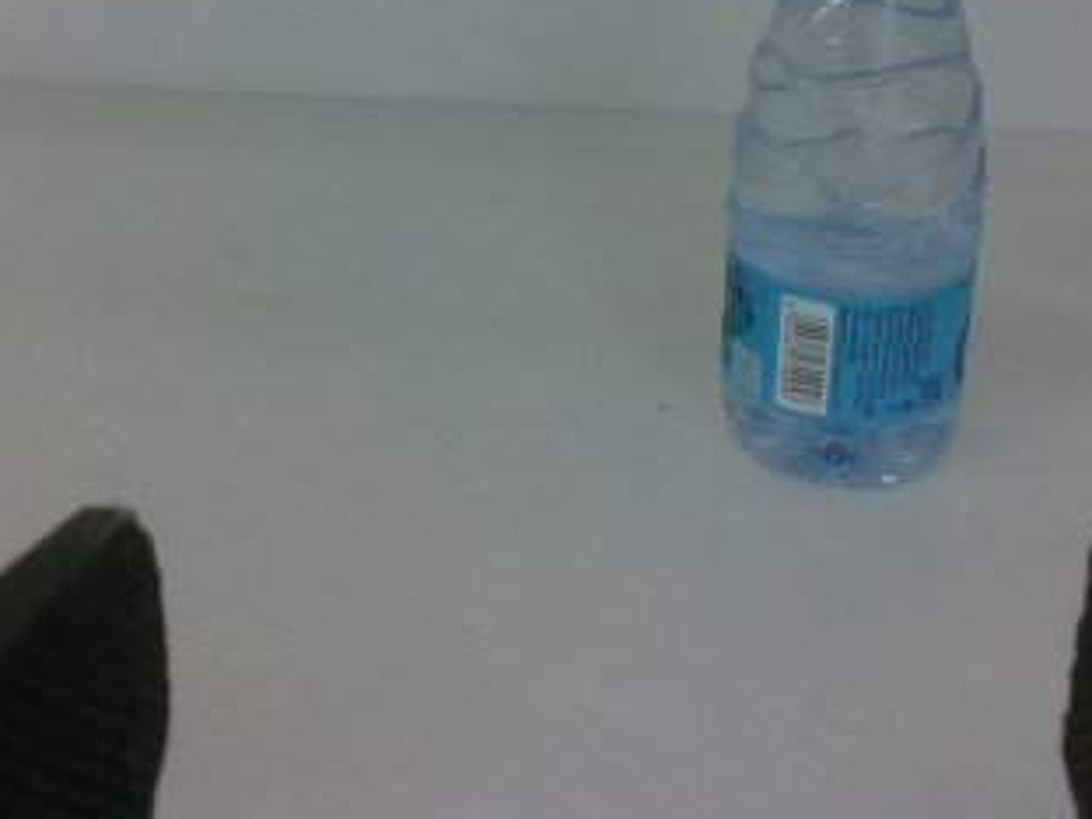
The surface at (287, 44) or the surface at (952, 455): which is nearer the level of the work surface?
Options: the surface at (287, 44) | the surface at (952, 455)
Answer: the surface at (952, 455)
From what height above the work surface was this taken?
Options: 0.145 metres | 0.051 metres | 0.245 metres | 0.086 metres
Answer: 0.245 metres
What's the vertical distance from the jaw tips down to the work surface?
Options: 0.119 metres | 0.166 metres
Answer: 0.166 metres
